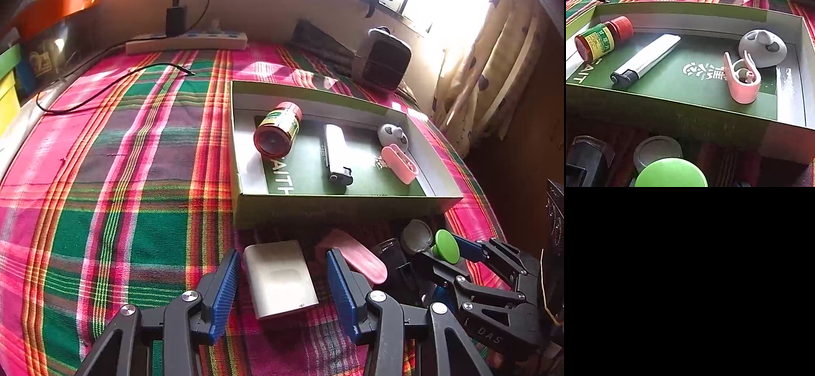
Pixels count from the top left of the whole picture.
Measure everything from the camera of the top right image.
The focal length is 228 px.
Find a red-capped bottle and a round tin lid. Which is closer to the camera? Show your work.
Red-capped bottle: pixel (600, 39), depth ≈ 19.5 cm
Round tin lid: pixel (655, 149), depth ≈ 12.7 cm
Depths: 12.7 < 19.5
Closer to the camera: round tin lid
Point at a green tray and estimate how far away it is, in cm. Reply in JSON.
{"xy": [651, 109], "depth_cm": 13.0}
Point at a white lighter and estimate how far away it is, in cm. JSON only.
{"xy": [649, 59], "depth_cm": 18.9}
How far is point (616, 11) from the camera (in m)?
0.24
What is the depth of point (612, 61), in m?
0.21
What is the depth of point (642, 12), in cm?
23.2
